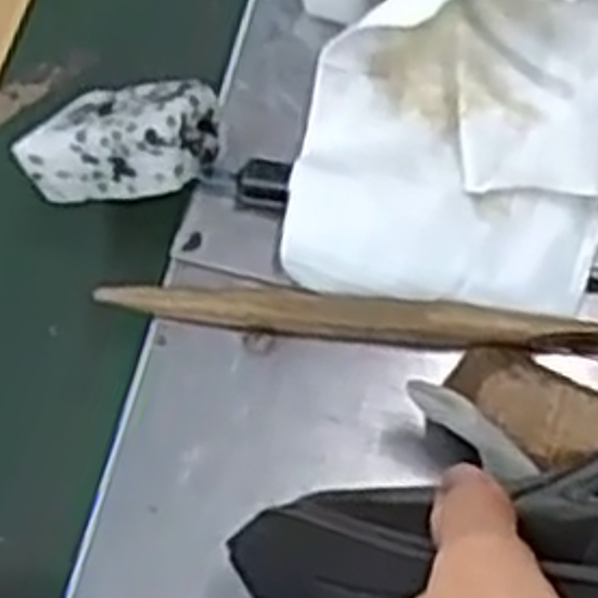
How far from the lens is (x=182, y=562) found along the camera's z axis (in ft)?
1.742

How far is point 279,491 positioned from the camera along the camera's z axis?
1.770 ft

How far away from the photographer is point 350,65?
0.555m

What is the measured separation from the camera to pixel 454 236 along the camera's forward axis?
0.545 m

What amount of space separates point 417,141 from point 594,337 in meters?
0.104

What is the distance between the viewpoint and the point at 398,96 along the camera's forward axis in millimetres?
567

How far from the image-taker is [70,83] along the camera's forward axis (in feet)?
2.053

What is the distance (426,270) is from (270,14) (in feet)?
0.456

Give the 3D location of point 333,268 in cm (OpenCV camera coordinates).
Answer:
(1.4, -1.2, 55.1)

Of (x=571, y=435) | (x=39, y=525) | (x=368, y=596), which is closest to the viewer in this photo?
(x=368, y=596)

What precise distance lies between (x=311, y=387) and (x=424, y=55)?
140 millimetres

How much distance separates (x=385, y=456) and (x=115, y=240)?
0.146 metres

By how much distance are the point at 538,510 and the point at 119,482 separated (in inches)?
8.71

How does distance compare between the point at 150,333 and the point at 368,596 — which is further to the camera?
the point at 150,333

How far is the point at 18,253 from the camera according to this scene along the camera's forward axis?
597mm

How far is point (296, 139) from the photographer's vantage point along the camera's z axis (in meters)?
0.581

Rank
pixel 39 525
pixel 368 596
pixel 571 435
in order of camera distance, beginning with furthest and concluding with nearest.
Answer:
pixel 39 525 > pixel 571 435 > pixel 368 596

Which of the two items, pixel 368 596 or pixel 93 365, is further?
pixel 93 365

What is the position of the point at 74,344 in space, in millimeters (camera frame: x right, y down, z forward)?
(-92, 18, 587)

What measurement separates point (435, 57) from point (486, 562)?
0.303 m

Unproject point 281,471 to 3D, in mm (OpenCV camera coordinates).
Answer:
(-6, 66, 543)

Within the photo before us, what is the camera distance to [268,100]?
58.3 cm

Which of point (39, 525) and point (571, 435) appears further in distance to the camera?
point (39, 525)
